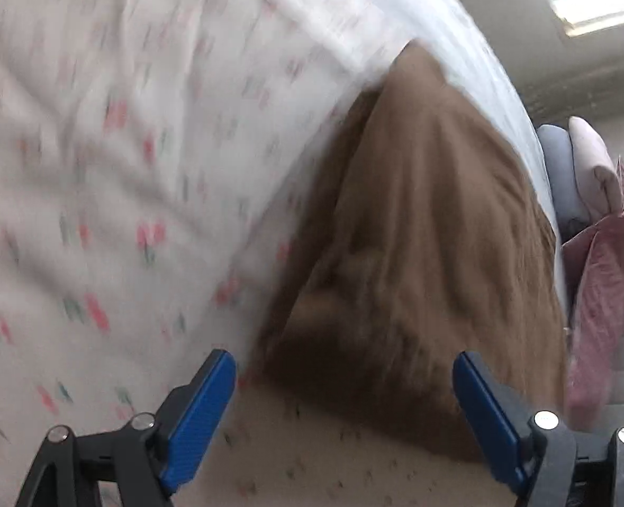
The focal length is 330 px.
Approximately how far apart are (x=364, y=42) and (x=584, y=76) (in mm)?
2251

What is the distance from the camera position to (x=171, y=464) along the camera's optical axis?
0.203 feet

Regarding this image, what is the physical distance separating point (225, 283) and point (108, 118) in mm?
88

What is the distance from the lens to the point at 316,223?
17.6 cm

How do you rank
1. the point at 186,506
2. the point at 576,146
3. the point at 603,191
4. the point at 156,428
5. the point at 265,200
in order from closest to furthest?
the point at 156,428, the point at 186,506, the point at 265,200, the point at 603,191, the point at 576,146

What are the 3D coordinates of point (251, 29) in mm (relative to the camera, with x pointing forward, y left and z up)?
(165, 41, 139)

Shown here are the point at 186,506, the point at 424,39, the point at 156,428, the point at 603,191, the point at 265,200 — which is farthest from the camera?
the point at 603,191

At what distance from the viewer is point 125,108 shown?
0.11 meters

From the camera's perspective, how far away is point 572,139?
1.04 m

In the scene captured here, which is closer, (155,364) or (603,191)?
(155,364)

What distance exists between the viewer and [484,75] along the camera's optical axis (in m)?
0.56

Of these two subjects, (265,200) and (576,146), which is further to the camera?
(576,146)

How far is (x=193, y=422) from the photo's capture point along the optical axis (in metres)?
0.08

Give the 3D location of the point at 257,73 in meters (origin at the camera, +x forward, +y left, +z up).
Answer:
(0.163, 0.033, 0.102)

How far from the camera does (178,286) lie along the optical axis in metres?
0.12

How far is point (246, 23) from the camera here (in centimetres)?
16.3

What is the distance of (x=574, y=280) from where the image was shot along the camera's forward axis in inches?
34.89

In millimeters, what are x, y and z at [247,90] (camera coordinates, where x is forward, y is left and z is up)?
(157, 36, 87)

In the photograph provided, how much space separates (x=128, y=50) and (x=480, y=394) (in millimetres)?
201

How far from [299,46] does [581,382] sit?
1.01 m

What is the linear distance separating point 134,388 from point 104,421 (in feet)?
0.06

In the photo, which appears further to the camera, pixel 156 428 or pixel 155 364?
pixel 155 364

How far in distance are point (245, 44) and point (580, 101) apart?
7.778 feet
